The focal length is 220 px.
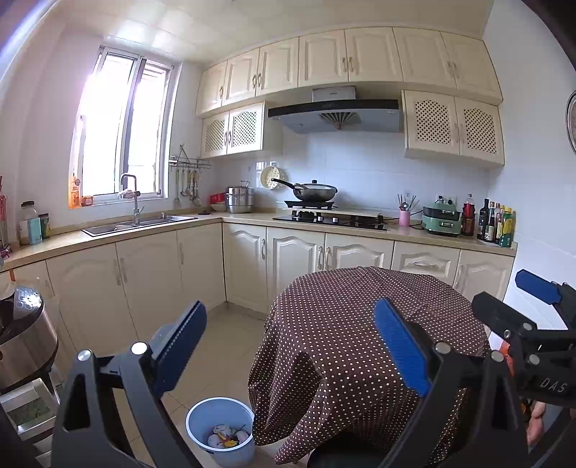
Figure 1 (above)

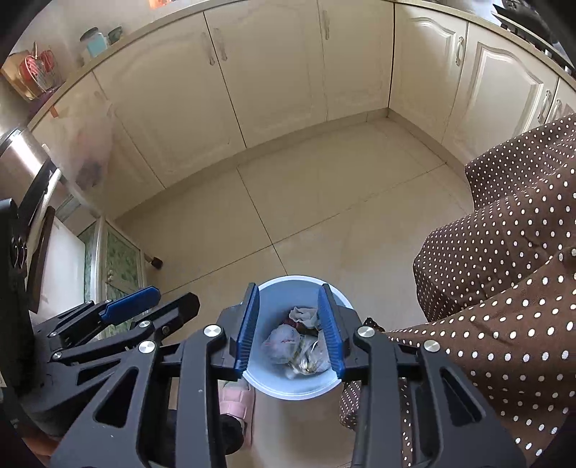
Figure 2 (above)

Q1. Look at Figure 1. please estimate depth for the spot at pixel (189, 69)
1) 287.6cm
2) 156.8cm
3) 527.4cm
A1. 2

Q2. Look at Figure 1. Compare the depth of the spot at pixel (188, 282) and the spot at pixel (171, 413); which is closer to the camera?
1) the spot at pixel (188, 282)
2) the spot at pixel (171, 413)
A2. 2

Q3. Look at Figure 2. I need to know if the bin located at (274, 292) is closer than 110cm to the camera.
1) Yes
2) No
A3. 1

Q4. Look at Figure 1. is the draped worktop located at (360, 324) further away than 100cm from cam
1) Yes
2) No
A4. 2

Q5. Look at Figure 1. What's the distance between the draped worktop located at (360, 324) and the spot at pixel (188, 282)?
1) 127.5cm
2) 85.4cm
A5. 1

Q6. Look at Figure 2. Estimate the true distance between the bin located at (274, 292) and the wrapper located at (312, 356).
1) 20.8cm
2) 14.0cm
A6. 1

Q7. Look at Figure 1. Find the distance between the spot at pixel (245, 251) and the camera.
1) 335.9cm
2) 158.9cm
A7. 2

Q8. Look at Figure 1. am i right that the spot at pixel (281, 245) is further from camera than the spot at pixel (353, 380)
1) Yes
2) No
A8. 1

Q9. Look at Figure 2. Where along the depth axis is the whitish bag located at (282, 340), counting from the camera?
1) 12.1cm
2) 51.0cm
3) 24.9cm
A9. 2

